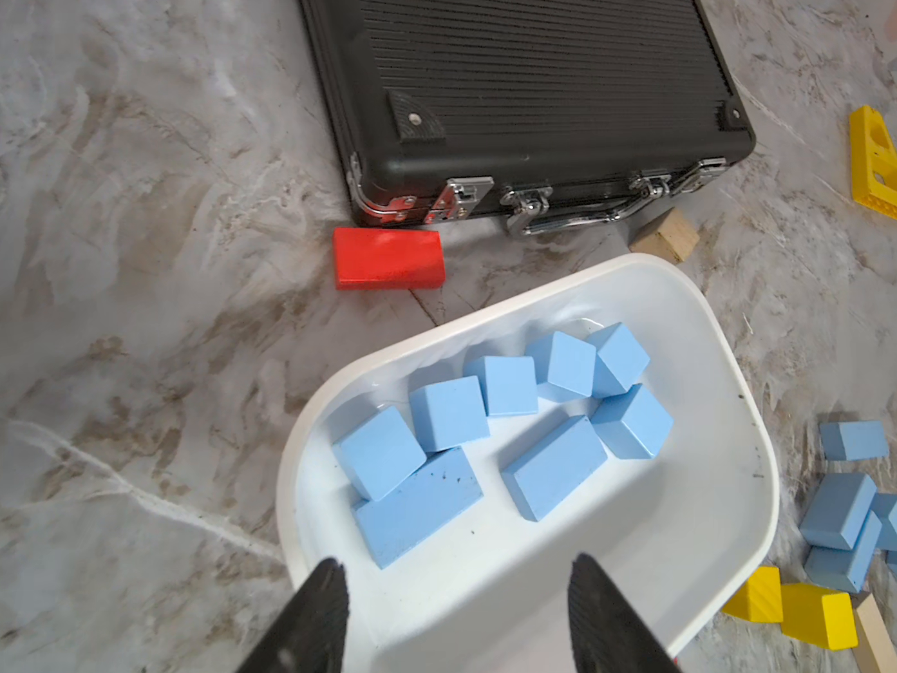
Q: The red block: how long?
A: About 60 millimetres.
Q: What's the minimum gripper opening that fits around the red block?
A: About 30 millimetres.
Q: What gripper opening do I need for the cube seen at x=632, y=422?
A: About 40 millimetres.
Q: How far would I have to move to get from the cube seen at x=632, y=422 to the red block seen at x=383, y=259 in a straight line?
A: About 168 millimetres.
